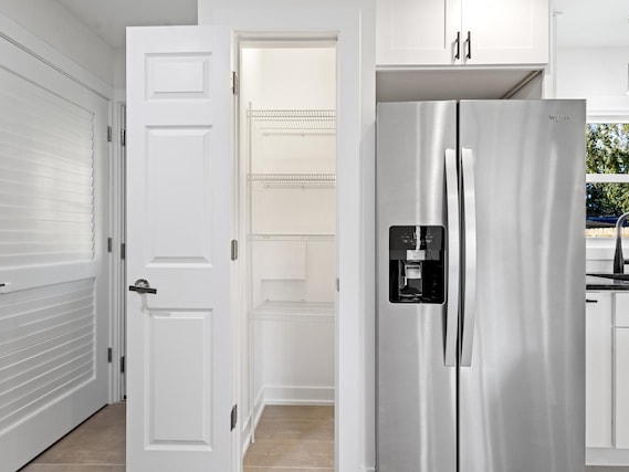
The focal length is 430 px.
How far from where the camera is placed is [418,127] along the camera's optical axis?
1.82 meters

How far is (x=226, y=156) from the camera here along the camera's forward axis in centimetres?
188

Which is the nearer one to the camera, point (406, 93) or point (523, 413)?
point (523, 413)

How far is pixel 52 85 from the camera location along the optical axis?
8.03 ft

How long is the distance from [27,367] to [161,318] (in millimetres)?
951

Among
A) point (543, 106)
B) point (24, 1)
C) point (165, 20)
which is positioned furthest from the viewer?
point (165, 20)

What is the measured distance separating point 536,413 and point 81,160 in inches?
114

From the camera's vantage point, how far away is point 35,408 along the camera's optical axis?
234 cm

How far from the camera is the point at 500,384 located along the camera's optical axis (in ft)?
5.91

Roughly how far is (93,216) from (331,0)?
2.03 metres

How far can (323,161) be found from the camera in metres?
2.95

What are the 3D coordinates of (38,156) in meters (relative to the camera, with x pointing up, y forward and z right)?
(0.43, 2.36, -1.49)

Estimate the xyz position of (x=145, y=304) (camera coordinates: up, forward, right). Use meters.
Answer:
(-0.30, 1.92, -0.75)

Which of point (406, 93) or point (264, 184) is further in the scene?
point (264, 184)

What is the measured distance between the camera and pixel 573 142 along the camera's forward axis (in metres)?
1.78

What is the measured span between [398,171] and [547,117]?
2.19ft

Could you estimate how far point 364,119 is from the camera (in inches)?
79.4

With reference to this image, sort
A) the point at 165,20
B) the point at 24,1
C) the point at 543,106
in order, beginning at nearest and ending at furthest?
the point at 543,106 < the point at 24,1 < the point at 165,20

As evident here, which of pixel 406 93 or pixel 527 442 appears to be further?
pixel 406 93

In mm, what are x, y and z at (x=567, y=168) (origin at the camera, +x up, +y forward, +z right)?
(286, 1781, 1073)

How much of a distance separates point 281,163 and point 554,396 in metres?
2.09

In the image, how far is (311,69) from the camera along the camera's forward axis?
2.95 m

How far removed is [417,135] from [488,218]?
1.53 ft
